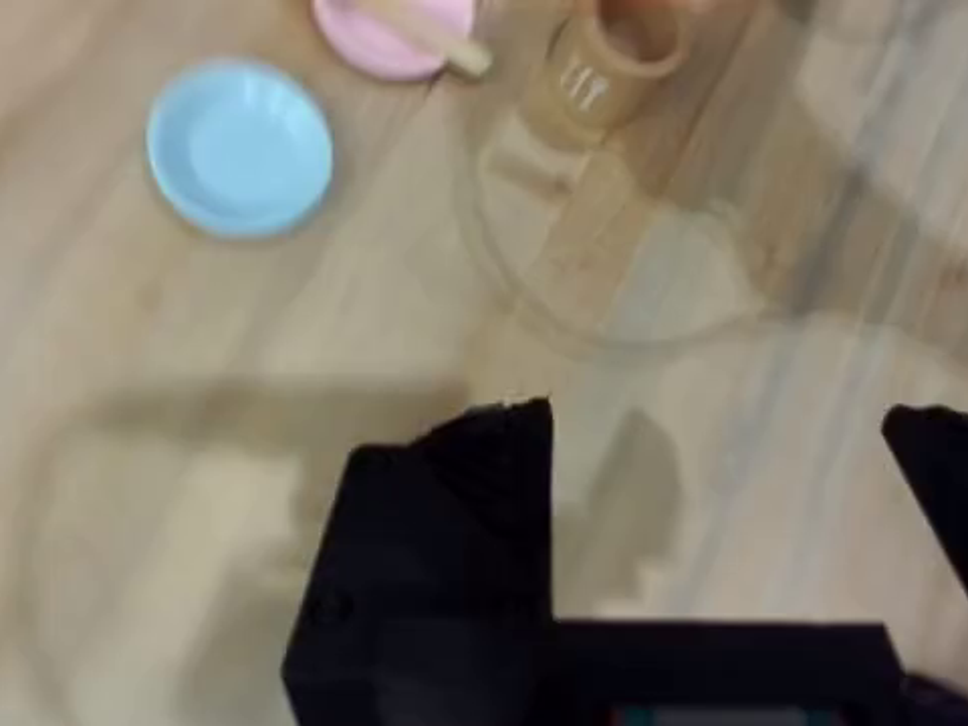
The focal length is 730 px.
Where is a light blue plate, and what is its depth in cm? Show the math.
Location: (240, 138)
Edge pixels: (239, 61), (239, 236)
Span in pixels = 236 - 61 = 175 px
Real span: about 8.3 cm
Distance from the camera = focal length * real span / span in pixels = 730 * 8.3 / 175 = 34.6 cm
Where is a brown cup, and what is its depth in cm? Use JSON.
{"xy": [593, 73], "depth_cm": 36.2}
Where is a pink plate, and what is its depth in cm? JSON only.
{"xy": [366, 41], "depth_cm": 36.5}
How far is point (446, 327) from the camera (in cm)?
36.8
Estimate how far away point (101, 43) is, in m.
0.335
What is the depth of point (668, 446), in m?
0.394
